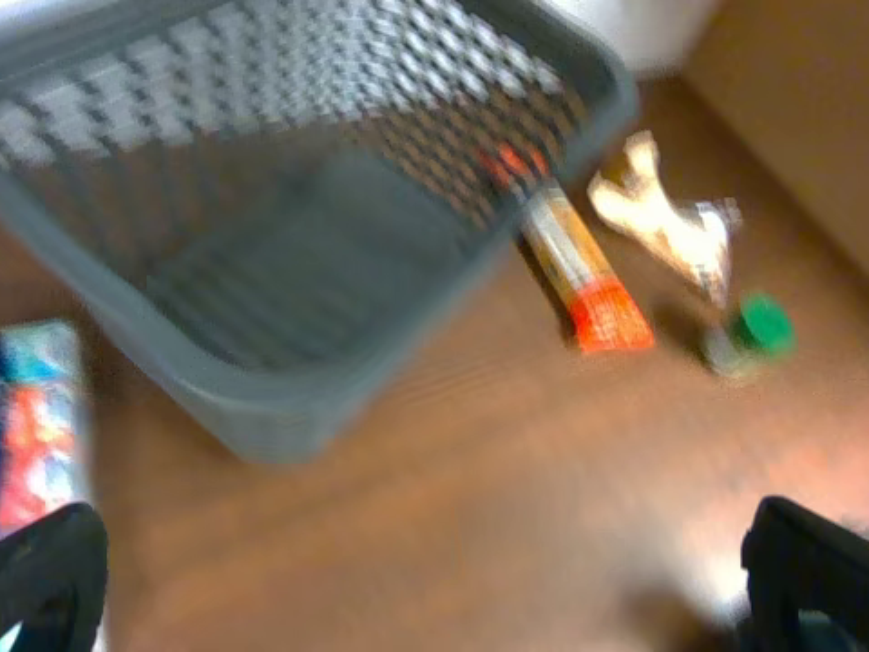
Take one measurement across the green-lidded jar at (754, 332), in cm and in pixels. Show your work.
Physical span ~ 10.0 cm
Opposite edges: (706, 360), (786, 315)
Apparent span = sqrt((786 - 706)**2 + (360 - 315)**2) = 92 px
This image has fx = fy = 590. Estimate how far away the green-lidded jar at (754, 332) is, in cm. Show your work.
Depth = focal length * physical span / apparent span = 590 * 10.0 / 92 = 64.1 cm
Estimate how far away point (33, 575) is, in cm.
7.5
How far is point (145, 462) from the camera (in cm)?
49.5
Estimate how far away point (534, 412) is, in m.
0.619
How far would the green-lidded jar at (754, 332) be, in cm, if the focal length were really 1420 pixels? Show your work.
Depth = focal length * physical span / apparent span = 1420 * 10.0 / 92 = 154.3 cm
